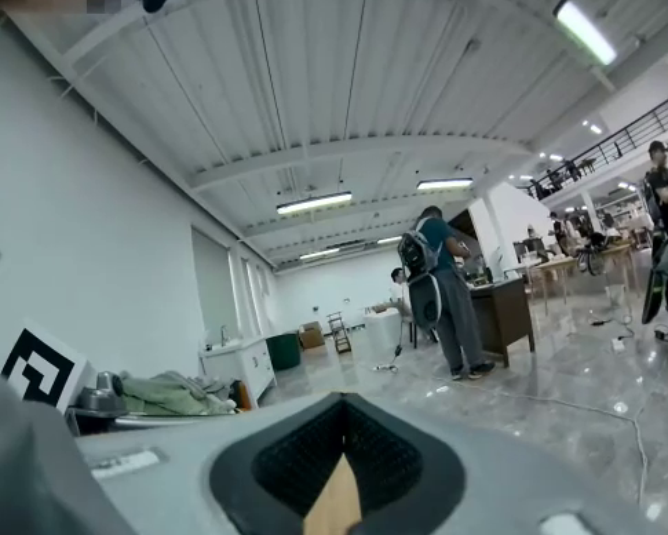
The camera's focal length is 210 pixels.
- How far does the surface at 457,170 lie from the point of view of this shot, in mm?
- It's 3450 mm away.
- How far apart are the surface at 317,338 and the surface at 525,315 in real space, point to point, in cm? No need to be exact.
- It comes to 425 cm.
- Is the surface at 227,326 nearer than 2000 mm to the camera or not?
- No
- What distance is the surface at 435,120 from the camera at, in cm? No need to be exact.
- 223 cm, roughly.
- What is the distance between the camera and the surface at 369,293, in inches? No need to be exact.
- 187 in from the camera.
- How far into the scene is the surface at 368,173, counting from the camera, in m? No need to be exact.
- Around 3.22 m.
